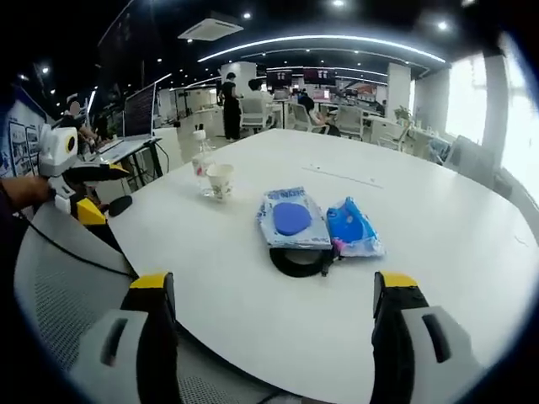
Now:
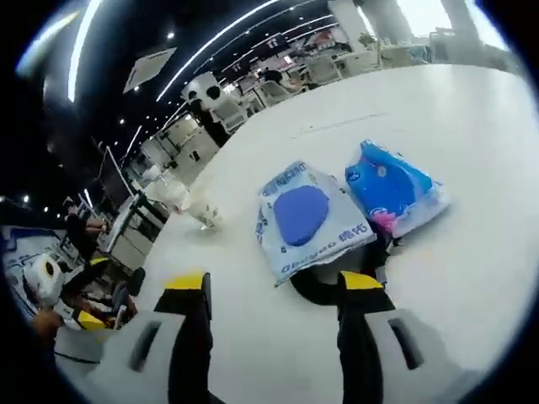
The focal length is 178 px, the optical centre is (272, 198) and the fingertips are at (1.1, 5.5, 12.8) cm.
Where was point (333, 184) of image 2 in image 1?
[317, 212]
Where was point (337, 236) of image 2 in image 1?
[310, 238]
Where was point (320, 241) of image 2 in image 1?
[299, 237]
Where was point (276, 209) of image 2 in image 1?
[275, 209]
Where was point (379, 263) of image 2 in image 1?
[326, 263]
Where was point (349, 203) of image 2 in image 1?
[323, 226]
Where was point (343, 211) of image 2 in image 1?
[318, 229]
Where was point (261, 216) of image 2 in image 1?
[262, 209]
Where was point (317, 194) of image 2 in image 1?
[305, 213]
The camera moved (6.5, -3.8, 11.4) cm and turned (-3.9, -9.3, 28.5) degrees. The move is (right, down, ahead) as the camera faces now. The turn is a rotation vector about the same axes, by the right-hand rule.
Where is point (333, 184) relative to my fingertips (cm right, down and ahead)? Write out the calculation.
Match in image 1: (317, 212)
Lens distortion: too large to triangulate
Depth by eye ≈ 22.8 cm
Right of the camera ≈ 8.0 cm
Down from the camera ≈ -1.8 cm
Offset = (right, down, depth) - fingertips = (8.0, -1.8, 22.8) - (1.1, 5.5, 12.8) = (6.9, -7.3, 10.0) cm
Would the fingertips close on that exact spot? no
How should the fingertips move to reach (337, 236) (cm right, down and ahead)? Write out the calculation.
Match in image 1: (310, 238)
Lens distortion: small
Corrected for the turn = (310, 238) rotated by (3.9, 9.3, -28.5) degrees = (352, 197)
Disparity in y = 197 - 236 = -39 px
Pixels from centre = 197 - 198 = -1 px
Depth = (focal length · move down - pixels from centre · move ahead) / disparity = (178 · (-3.8) - (-1) · 11.4) / (-39) = (-676.4 - (-11.4)) / (-39) = -665 / (-39) = 17.1 cm
Right of the camera ≈ 6.6 cm
Down from the camera ≈ 3.9 cm
Offset = (right, down, depth) - fingertips = (6.6, 3.9, 17.1) - (1.1, 5.5, 12.8) = (5.5, -1.6, 4.3) cm
Would the fingertips close on that exact spot? no
